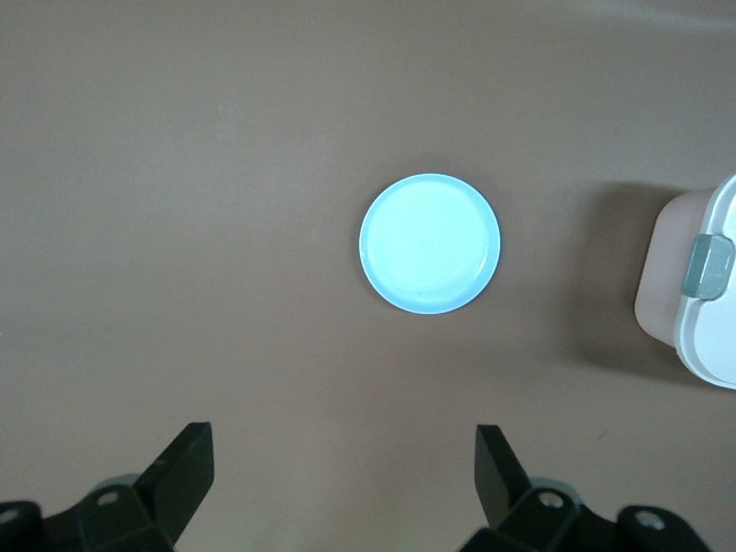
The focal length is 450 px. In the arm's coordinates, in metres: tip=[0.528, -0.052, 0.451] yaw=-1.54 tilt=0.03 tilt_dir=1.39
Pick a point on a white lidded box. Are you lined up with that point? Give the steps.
White lidded box: pixel (700, 286)
Spot straight below the gripper: (376, 298)
Offset right in the picture: about 0.334 m
Offset up in the picture: about 0.028 m
Picture right, in the arm's axes = (cos(yaw), sin(yaw)) = (cos(-1.54), sin(-1.54)) = (0.031, -1.000)
Picture up, in the arm's axes = (-sin(yaw), cos(yaw)) = (1.000, 0.031)
Move = offset right * picture right + offset up * picture up = 0.334 * (0.031, -1.000) + 0.028 * (1.000, 0.031) = (0.038, -0.333) m
Target = tip + move = (0.528, -0.052) + (0.038, -0.333) = (0.566, -0.385) m
Distance to move = sqrt(0.038^2 + (-0.333)^2) = 0.335 m
Lined up (within 0.02 m)? 0.335 >= 0.02, so no
